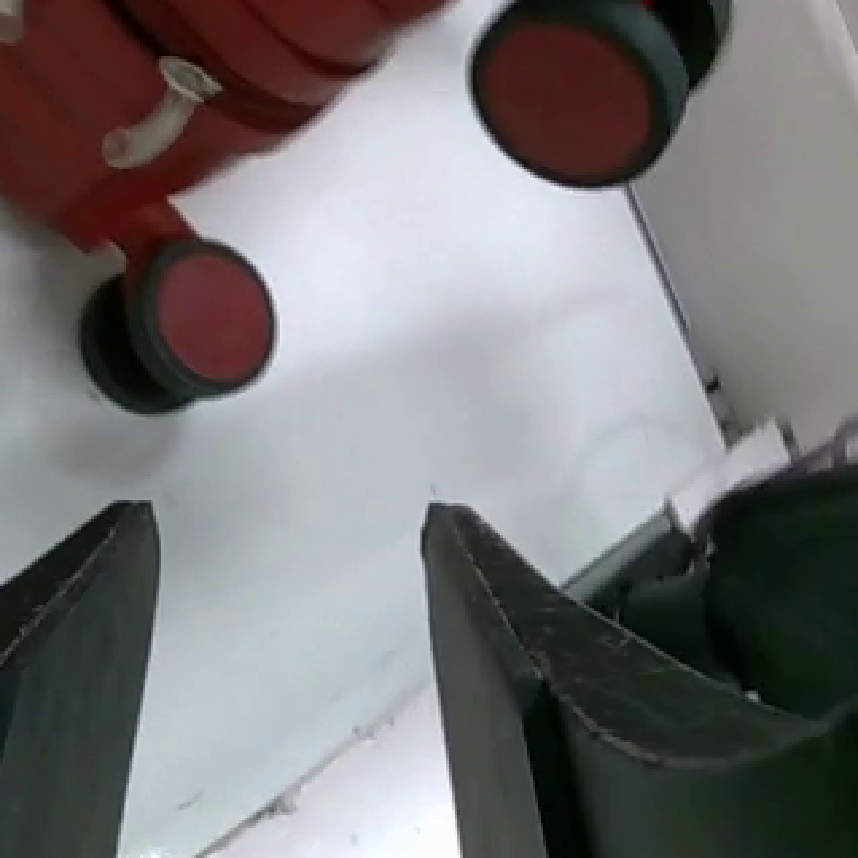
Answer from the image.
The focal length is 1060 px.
Can you tell me if the wheel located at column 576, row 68 is too wide for a gripper that opens to 3 centimetres?
Yep.
To be centred horizontally in the shot, must the wheel move to the right or to the left?
Left.
